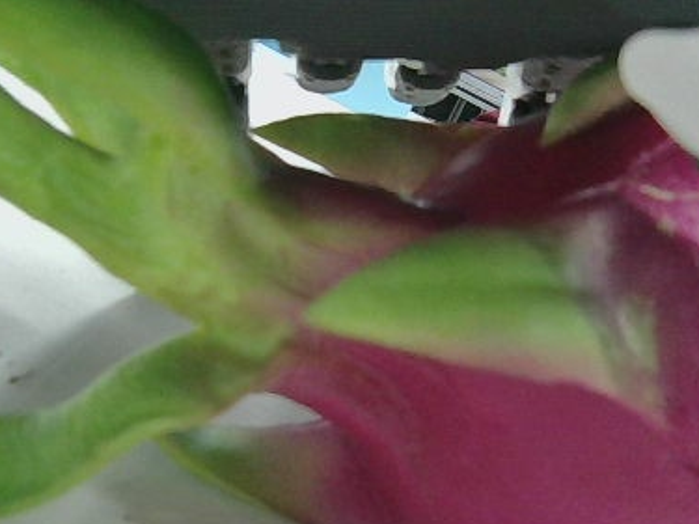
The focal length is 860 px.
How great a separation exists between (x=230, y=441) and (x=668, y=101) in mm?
118

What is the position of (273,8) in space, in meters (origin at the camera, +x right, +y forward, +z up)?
(-0.009, 0.098, 0.029)

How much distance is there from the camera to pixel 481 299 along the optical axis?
0.403 ft

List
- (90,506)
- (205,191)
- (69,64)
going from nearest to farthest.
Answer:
(69,64) → (205,191) → (90,506)

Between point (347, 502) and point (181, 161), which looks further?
point (347, 502)

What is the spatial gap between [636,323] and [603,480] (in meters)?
0.029

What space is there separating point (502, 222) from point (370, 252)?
2.0 cm

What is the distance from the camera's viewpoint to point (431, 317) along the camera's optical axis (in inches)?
4.88

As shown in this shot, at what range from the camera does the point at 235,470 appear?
0.583 ft

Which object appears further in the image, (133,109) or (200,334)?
(200,334)

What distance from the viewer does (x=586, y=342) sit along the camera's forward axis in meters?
0.123

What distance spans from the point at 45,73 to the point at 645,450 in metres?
0.103

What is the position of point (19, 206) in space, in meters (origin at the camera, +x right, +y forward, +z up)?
(-0.046, 0.120, 0.008)

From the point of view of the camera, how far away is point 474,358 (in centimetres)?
12.6

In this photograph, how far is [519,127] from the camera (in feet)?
0.455

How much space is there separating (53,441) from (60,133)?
50 mm

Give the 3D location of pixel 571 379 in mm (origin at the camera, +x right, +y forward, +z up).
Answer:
(32, 126, -17)

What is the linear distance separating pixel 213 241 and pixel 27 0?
1.67 inches

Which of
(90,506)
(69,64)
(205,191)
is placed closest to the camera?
(69,64)

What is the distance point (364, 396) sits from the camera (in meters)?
0.143

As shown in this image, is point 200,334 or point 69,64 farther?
point 200,334

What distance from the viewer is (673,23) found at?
83 mm

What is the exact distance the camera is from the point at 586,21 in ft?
0.300
